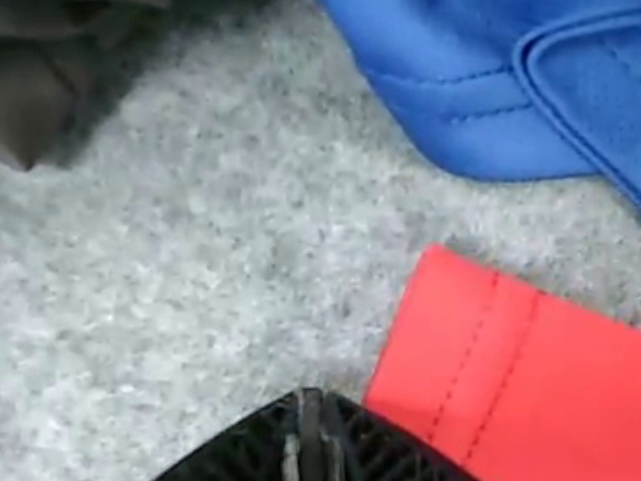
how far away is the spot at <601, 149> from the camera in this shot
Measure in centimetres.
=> ~12 cm
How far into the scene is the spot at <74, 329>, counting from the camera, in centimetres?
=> ~13 cm
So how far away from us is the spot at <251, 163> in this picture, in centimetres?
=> ~12 cm
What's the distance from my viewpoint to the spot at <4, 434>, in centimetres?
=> ~13 cm
